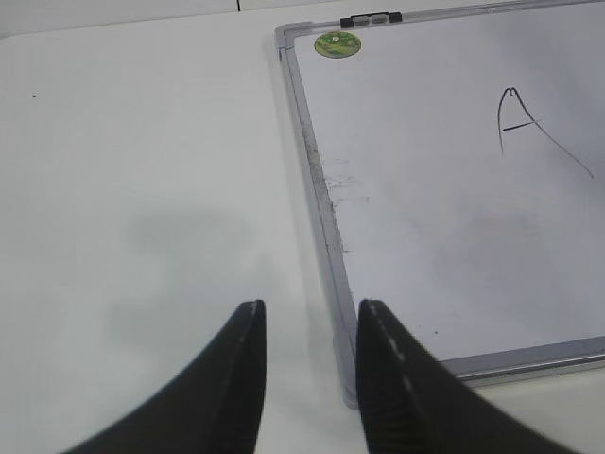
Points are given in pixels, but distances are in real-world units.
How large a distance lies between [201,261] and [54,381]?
0.418ft

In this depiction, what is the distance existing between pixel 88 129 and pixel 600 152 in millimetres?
492

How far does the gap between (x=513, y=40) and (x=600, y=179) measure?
215 millimetres

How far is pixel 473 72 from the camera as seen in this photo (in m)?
0.501

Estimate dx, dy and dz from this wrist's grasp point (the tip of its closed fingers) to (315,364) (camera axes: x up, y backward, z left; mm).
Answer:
(-72, -195, -6)

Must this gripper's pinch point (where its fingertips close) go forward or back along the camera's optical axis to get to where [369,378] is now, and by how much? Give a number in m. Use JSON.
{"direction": "back", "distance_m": 0.019}

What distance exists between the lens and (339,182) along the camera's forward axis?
41.0cm

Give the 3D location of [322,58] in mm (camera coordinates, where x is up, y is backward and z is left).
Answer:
(174, -530, -23)

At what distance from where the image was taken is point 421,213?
0.385 metres

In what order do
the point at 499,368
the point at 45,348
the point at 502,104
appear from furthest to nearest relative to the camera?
the point at 502,104 → the point at 45,348 → the point at 499,368

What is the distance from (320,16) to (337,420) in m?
0.492

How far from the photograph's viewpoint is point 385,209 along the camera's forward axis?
0.389 meters

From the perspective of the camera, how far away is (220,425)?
6.8 cm

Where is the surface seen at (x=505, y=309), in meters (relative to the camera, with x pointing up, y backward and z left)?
(-0.069, -0.328, -0.142)

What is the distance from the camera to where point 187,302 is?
35.0 cm

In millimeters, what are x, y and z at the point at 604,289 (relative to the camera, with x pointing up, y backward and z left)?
(-56, -336, -216)

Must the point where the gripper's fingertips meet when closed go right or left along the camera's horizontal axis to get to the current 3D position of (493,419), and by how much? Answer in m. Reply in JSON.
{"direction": "right", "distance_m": 0.026}

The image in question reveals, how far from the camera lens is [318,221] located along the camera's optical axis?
1.267 feet

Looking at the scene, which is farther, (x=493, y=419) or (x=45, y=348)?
(x=45, y=348)

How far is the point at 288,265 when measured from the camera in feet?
1.201

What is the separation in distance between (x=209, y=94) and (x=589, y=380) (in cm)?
42.7

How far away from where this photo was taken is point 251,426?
99 millimetres

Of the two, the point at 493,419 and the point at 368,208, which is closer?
the point at 493,419

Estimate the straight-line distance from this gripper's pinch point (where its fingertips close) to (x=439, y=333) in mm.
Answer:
225

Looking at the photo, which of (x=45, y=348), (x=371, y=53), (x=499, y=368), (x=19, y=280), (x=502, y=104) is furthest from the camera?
(x=371, y=53)

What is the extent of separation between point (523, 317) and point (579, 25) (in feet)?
1.339
